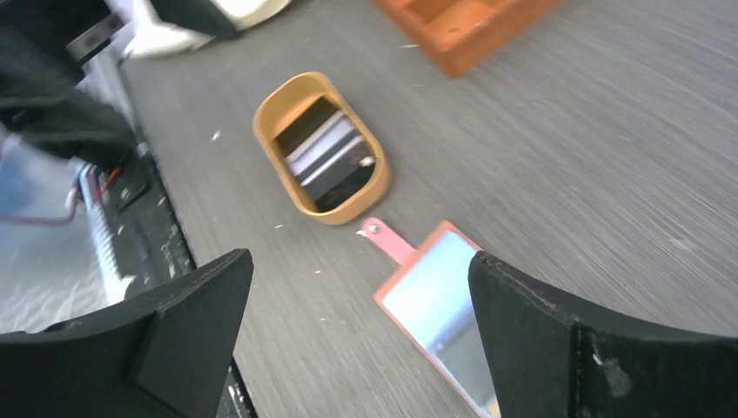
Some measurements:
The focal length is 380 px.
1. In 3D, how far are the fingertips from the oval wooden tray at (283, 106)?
About 364 millimeters
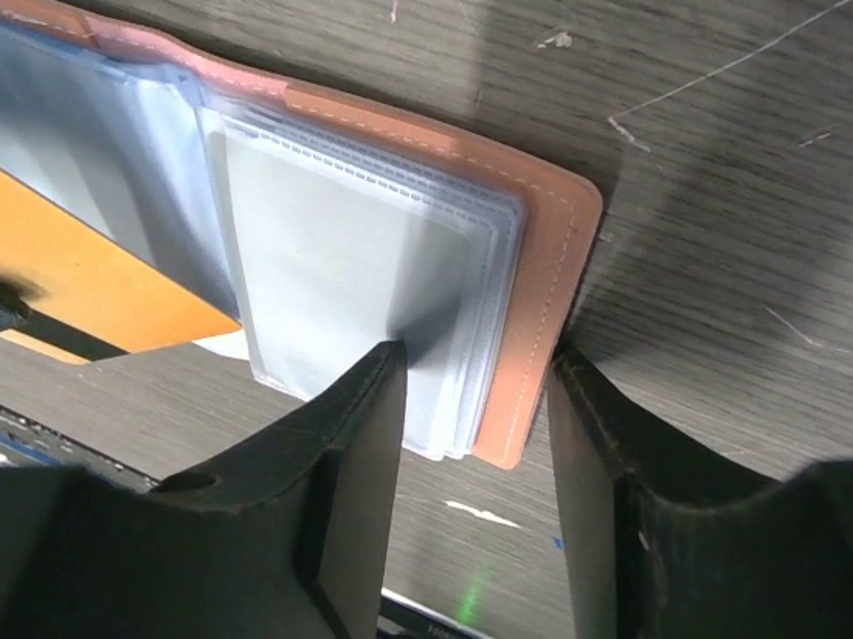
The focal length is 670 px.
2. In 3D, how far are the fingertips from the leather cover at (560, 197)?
About 53 millimeters
